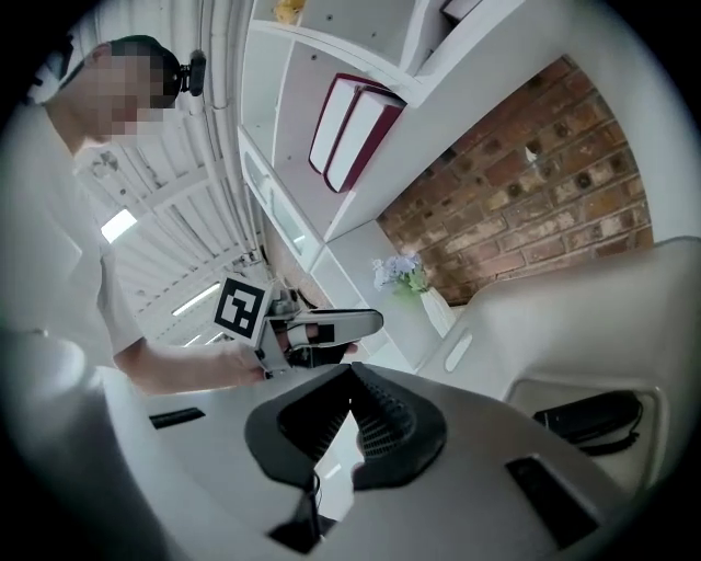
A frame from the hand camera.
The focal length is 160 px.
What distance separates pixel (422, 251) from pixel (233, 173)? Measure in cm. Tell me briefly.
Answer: distance from pixel (422, 251) to pixel (233, 173) is roughly 169.0 centimetres
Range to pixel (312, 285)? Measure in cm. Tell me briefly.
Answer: The scene depth at pixel (312, 285) is 195.0 centimetres.
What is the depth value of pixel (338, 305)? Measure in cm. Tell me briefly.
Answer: The distance between the lens and pixel (338, 305) is 73.2 centimetres.
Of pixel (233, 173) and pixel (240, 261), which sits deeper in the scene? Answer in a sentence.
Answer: From the camera's viewpoint, the farther of pixel (233, 173) and pixel (240, 261) is pixel (240, 261).
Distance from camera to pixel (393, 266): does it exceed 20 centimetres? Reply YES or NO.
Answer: YES.
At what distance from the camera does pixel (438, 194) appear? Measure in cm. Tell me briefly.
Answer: Looking through the camera, pixel (438, 194) is about 43.0 centimetres away.
